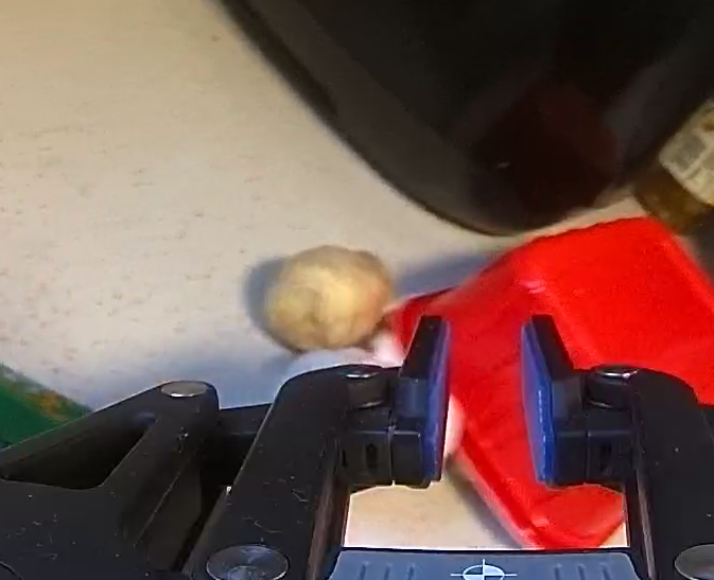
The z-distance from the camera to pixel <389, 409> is four inches.
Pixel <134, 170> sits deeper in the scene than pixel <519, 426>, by two inches.
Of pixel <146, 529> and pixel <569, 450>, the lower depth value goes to pixel <146, 529>.
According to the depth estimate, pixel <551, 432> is four inches from the camera.
